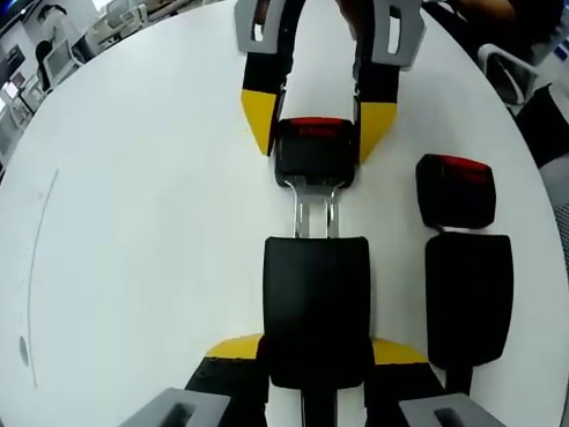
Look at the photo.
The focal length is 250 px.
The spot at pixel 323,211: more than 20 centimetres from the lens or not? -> no
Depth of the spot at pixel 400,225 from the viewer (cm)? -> approximately 13.5 centimetres
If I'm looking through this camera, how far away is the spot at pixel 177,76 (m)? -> approximately 0.228 metres
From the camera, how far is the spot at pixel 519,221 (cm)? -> approximately 12.1 centimetres
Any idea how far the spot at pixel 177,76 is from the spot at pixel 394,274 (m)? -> approximately 0.284 metres
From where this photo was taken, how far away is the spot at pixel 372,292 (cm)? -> approximately 12.2 centimetres
